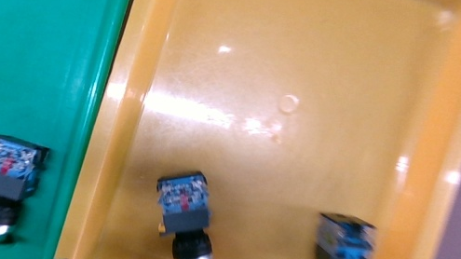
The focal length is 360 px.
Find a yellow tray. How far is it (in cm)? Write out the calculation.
Pixel: (306, 59)
Edges: (107, 84), (455, 193)
Apparent span = sqrt((455 - 107)^2 + (193 - 84)^2) = 365 px
Real span: about 26.6 cm
Distance = focal length * real span / apparent span = 360 * 26.6 / 365 = 26.2 cm
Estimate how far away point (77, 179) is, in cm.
26.2
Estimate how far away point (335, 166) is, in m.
0.29
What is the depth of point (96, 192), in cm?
25.9
